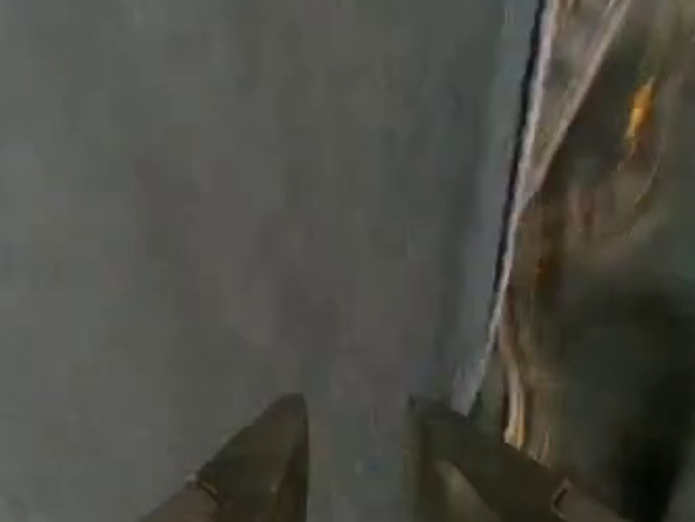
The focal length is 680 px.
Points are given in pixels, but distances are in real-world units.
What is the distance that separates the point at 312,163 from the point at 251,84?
0.078 ft

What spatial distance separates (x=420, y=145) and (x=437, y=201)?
0.013m

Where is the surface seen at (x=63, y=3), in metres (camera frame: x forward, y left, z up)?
(0.162, 0.070, 0.063)

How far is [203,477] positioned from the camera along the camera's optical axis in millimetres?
72

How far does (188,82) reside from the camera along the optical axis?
6.42 inches

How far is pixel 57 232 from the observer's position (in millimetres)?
165

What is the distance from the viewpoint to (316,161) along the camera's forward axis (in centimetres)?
16.2

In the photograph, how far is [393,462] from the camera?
0.517 feet

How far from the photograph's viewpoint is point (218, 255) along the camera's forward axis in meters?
0.164

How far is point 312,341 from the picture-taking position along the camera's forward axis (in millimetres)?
161

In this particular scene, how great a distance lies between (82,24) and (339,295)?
9.1 centimetres

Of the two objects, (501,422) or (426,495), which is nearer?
(426,495)

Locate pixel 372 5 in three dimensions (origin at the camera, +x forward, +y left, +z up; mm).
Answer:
(157, -5, 57)

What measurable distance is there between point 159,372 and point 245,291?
0.030 m

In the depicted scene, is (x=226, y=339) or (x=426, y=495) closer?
(x=426, y=495)

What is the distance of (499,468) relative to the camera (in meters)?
0.078

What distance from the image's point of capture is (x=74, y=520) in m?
0.164

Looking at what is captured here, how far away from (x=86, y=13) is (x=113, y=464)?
0.112 metres

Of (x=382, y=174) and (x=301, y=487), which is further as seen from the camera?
(x=382, y=174)

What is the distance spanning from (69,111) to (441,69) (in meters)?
0.090

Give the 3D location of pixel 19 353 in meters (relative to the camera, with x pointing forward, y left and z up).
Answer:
(0.164, 0.084, -0.024)
